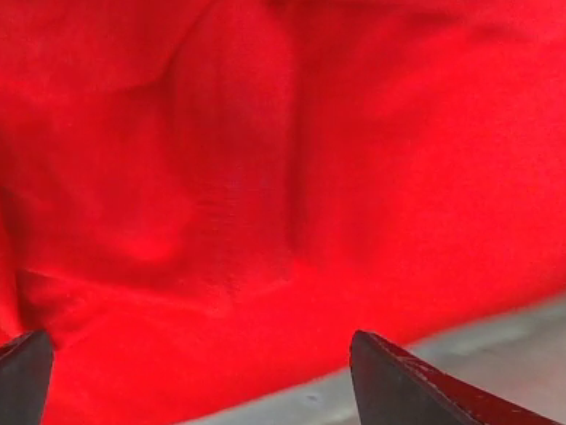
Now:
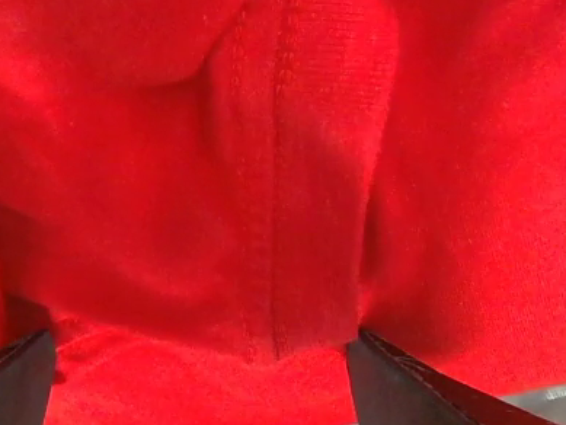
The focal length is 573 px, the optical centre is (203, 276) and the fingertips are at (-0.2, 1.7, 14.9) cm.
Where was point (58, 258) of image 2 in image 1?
[60, 233]
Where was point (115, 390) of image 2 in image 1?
[101, 359]
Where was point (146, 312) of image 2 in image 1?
[128, 272]
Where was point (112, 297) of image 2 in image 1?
[102, 263]
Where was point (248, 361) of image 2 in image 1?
[208, 308]
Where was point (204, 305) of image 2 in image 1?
[172, 262]
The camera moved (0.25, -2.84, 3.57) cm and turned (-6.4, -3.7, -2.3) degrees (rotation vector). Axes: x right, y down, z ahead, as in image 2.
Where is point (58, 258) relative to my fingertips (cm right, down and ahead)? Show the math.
In image 1: (60, 233)
Lens distortion: small
With the camera's turn undone = (60, 233) rotated by (6.4, 3.7, 2.3) degrees = (100, 164)
Disparity in y = 164 - 258 = -94 px
Pixels from centre = 164 - 276 = -112 px
Depth = (focal length · move down - pixels from centre · move ahead) / disparity = (573 · (-2.84) - (-112) · 3.57) / (-94) = (-1627.32 - (-399.84)) / (-94) = -1227.48 / (-94) = 13.1 cm
Right of the camera = (x - centre x) · depth / focal length = (58 - 203) · 13.1 / 573 = -3.3 cm
Down from the camera = (y - centre y) · depth / focal length = (258 - 276) · 13.1 / 573 = -0.4 cm
From the fingertips = (right, down, depth) - fingertips = (-3.3, -0.4, 13.1) - (-0.2, 1.7, 14.9) = (-3.1, -2.1, -1.8) cm
Would the fingertips close on that exact spot? no
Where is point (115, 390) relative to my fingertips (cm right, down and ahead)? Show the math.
In image 1: (101, 359)
Lens distortion: small
With the camera's turn undone = (101, 359) rotated by (6.4, 3.7, 2.3) degrees = (138, 291)
Disparity in y = 291 - 390 = -99 px
Pixels from centre = 291 - 276 = 15 px
Depth = (focal length · move down - pixels from centre · move ahead) / disparity = (573 · (-2.84) - 15 · 3.57) / (-99) = (-1627.32 - 53.55) / (-99) = -1680.87 / (-99) = 17.0 cm
Right of the camera = (x - centre x) · depth / focal length = (115 - 203) · 17.0 / 573 = -2.6 cm
Down from the camera = (y - centre y) · depth / focal length = (390 - 276) · 17.0 / 573 = 3.4 cm
From the fingertips = (right, down, depth) - fingertips = (-2.6, 3.4, 17.0) - (-0.2, 1.7, 14.9) = (-2.4, 1.7, 2.1) cm
Would the fingertips close on that exact spot? no
